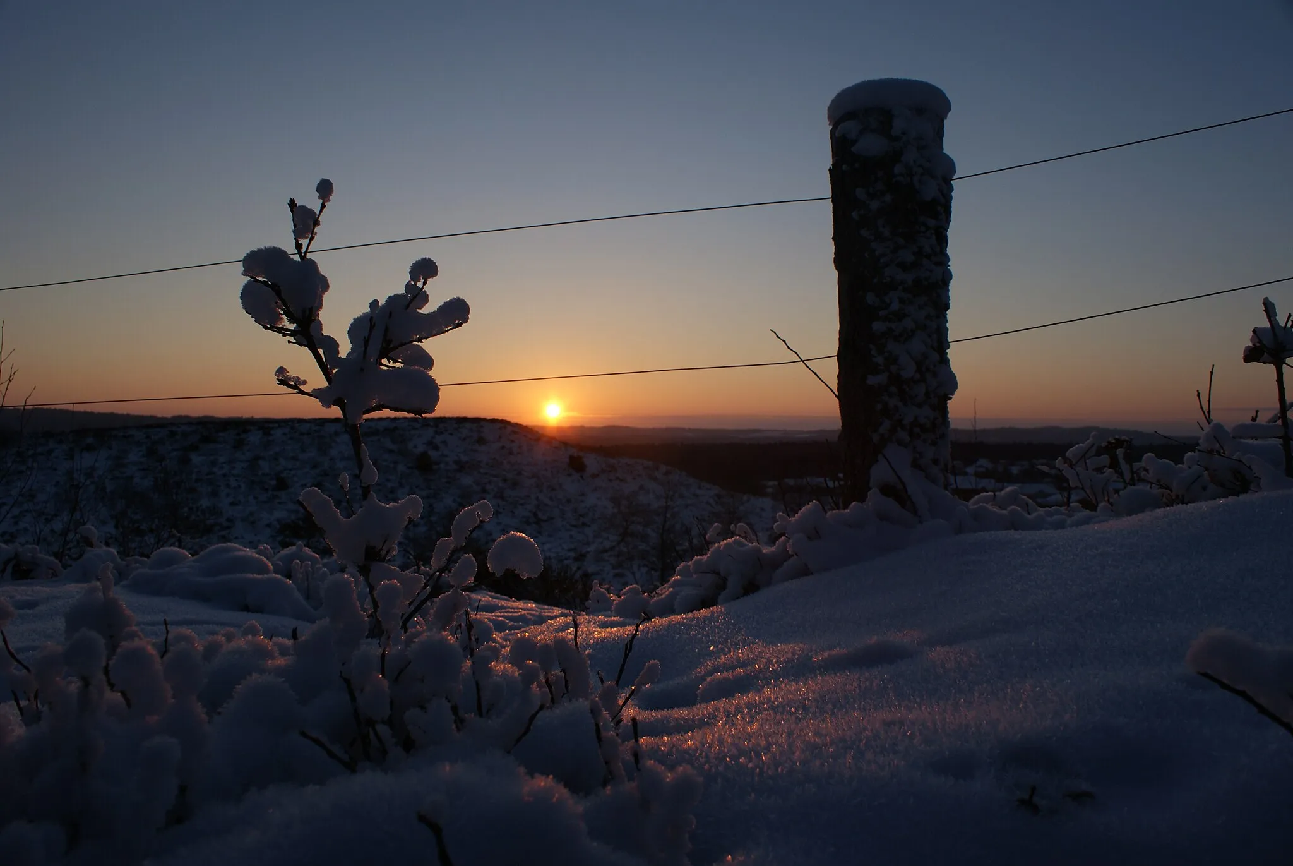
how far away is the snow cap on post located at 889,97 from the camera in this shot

103.8 centimeters

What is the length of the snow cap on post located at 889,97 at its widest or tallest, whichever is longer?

14.5 centimeters

